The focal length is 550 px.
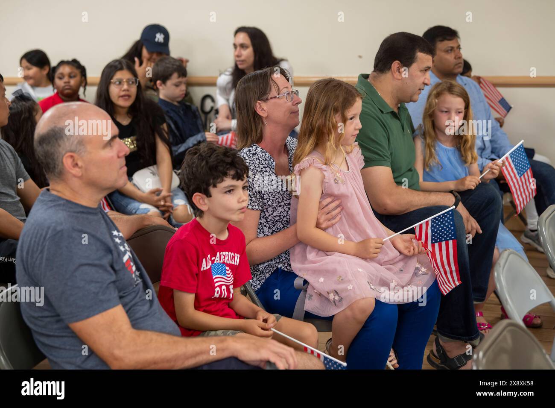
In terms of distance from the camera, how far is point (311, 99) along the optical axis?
206 cm

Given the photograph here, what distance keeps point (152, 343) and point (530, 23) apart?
173 inches

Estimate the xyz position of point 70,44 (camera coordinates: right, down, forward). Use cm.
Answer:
(-203, -156, 538)

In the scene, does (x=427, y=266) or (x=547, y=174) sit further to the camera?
(x=547, y=174)

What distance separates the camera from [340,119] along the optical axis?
201cm

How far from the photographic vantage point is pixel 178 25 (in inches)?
202

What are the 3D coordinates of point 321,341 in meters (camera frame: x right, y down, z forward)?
(0.23, 0.73, 2.89)

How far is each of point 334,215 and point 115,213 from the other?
111cm

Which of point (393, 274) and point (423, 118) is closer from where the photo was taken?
point (393, 274)

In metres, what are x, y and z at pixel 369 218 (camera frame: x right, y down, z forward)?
(0.36, 0.06, 2.13)

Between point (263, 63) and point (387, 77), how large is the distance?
1961mm

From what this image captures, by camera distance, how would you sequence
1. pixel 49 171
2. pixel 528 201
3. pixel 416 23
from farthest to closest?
pixel 416 23 → pixel 528 201 → pixel 49 171

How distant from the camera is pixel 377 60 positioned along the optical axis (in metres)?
2.56

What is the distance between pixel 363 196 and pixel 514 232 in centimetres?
302

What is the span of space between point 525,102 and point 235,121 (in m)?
2.49

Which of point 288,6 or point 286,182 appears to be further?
point 288,6

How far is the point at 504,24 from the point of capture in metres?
4.56

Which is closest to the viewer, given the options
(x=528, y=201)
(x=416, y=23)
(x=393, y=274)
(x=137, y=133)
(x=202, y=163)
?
(x=202, y=163)

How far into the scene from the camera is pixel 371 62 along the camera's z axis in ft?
15.7

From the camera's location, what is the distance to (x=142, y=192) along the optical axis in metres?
3.21

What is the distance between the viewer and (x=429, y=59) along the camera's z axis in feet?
8.34

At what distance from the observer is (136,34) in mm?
5223

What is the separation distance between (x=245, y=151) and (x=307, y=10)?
10.5 ft
